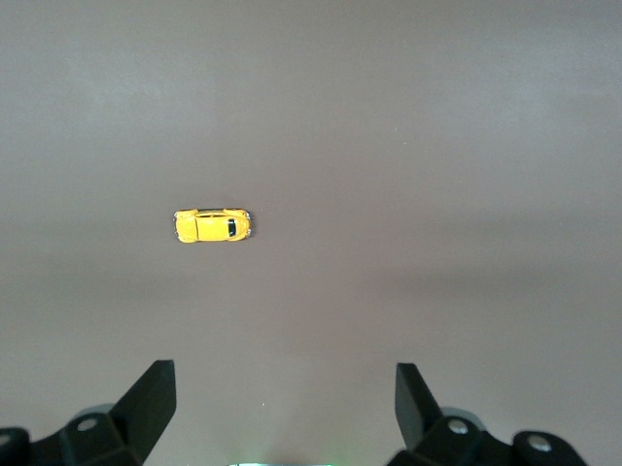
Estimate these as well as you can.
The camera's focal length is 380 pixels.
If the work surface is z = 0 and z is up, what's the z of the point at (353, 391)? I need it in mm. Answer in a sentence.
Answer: Measured up from the work surface, the point at (353, 391) is at 0 mm.
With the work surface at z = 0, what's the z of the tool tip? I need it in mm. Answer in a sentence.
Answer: The fingertips are 393 mm off the work surface.
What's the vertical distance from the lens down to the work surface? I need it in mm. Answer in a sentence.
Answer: The camera is 537 mm above the work surface.
